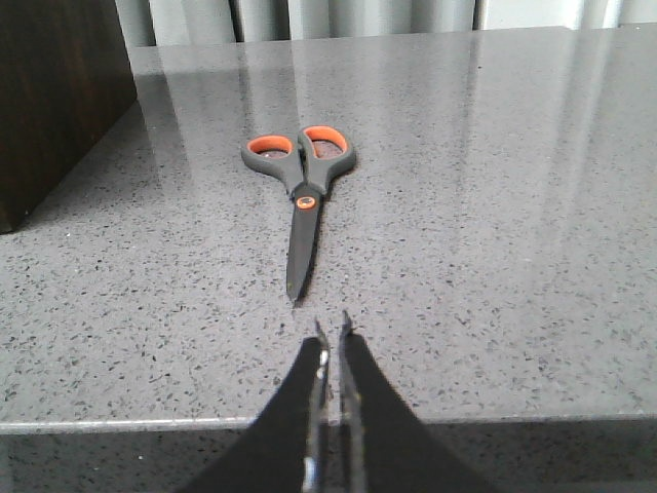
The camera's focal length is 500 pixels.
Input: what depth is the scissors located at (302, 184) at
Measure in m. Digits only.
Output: 0.306
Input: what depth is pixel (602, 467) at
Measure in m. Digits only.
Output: 0.174
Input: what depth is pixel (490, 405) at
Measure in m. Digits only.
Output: 0.175
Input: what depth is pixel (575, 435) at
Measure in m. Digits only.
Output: 0.171
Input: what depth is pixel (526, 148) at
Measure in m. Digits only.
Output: 0.357
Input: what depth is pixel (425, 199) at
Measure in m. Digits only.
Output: 0.300
